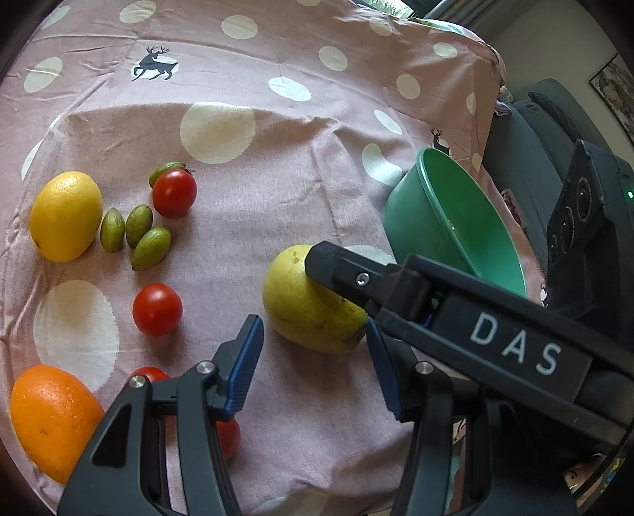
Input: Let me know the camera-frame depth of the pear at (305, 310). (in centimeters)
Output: Approximately 11.0 centimeters.
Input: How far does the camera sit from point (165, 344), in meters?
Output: About 0.112 meters from the camera.
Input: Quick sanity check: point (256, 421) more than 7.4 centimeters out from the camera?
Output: yes
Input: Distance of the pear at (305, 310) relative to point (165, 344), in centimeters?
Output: Around 8.4 centimeters.
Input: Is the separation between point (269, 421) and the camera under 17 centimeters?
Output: yes
